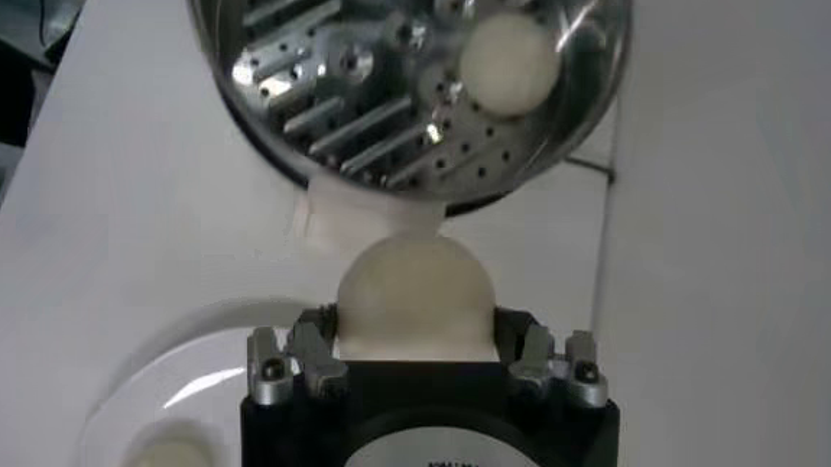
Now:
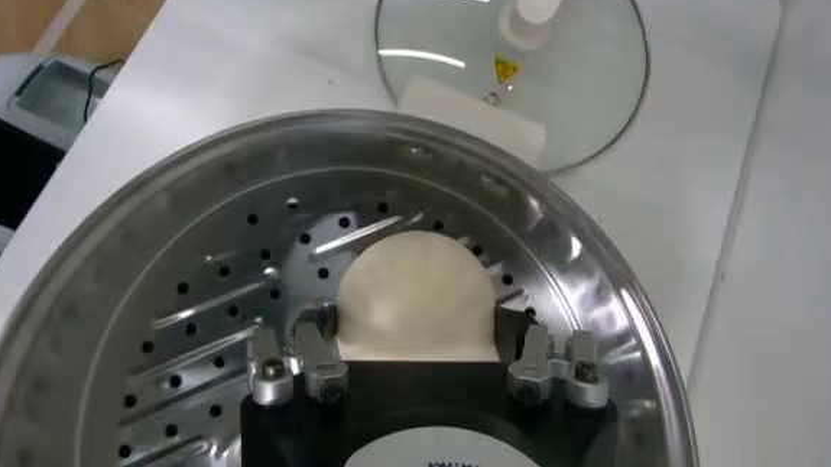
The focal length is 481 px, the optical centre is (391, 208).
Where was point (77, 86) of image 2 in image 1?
[20, 9]
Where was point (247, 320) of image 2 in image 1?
out of view
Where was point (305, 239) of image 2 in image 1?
out of view
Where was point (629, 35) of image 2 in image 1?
out of view
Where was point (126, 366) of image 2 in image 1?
[240, 8]
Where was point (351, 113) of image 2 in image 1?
out of view
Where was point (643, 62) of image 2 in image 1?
out of view
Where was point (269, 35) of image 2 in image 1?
out of view
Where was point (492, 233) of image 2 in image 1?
out of view
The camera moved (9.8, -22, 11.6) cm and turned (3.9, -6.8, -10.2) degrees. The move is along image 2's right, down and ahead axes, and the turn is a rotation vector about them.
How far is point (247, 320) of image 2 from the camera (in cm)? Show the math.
Same point in image 1: out of view, so can't triangulate
Depth by eye ≈ 26.4 cm
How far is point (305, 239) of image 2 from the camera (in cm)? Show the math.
Same point in image 1: out of view, so can't triangulate
Depth by eye ≈ 27.7 cm
